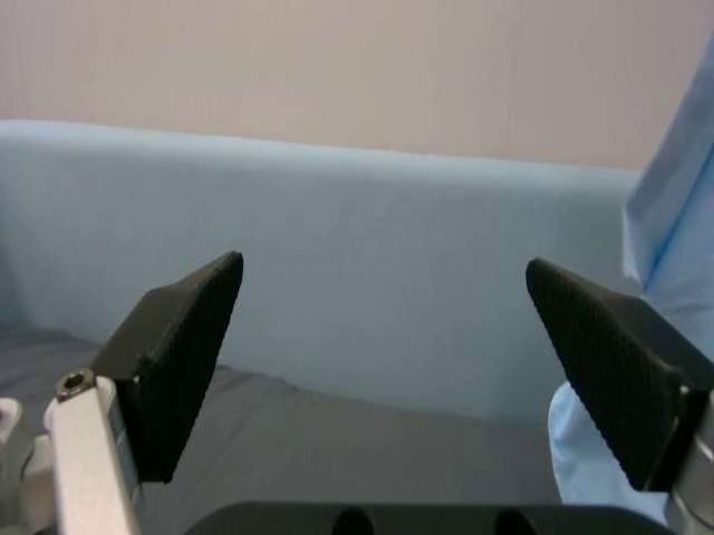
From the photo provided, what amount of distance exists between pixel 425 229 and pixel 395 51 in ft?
0.965

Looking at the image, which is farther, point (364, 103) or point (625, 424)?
point (364, 103)

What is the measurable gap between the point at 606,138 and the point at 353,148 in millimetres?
505

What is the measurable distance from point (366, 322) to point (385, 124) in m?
0.321

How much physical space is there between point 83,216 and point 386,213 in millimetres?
657

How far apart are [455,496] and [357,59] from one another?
637 millimetres

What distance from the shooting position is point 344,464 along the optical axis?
526 mm

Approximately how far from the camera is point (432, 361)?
0.696 metres

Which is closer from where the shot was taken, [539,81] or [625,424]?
[625,424]

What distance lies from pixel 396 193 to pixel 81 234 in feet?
2.248

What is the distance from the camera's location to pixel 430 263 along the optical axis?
0.677 meters

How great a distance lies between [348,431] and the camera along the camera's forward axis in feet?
1.949

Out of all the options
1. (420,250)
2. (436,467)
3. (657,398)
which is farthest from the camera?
(420,250)

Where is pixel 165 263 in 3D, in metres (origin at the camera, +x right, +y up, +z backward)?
(-0.398, 0.011, -0.763)

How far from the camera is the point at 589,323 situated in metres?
0.098

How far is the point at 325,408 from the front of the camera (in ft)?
2.131

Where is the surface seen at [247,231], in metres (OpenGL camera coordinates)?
(-0.215, 0.059, -0.726)

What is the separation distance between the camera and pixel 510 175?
0.654 meters

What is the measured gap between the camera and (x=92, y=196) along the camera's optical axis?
2.530 feet

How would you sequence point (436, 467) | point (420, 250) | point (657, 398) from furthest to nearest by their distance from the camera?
1. point (420, 250)
2. point (436, 467)
3. point (657, 398)

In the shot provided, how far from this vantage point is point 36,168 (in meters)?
0.784

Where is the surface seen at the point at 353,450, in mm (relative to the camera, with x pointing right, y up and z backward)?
(-2, -207, -554)

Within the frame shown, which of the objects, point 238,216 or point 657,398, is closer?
point 657,398
